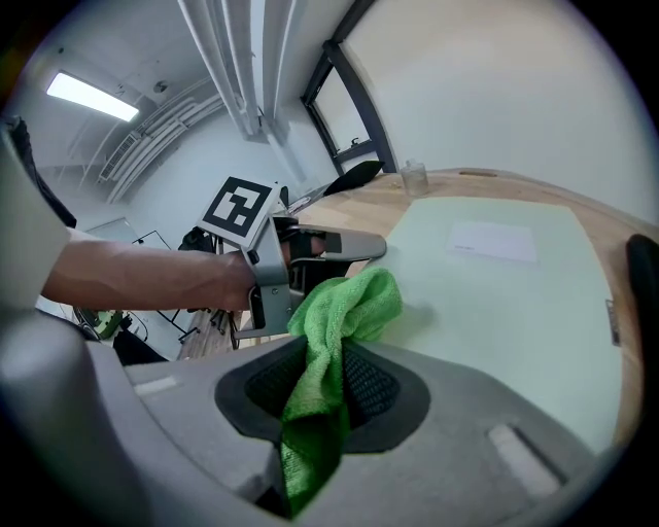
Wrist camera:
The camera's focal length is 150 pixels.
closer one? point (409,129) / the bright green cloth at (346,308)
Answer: bright green cloth at (346,308)
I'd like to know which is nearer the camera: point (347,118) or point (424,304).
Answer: point (424,304)
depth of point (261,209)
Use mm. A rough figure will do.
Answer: 123
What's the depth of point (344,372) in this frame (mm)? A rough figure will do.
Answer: 89
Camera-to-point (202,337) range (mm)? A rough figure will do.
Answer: 1833
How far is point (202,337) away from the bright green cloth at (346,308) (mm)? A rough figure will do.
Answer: 2794
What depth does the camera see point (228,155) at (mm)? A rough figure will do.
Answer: 1984
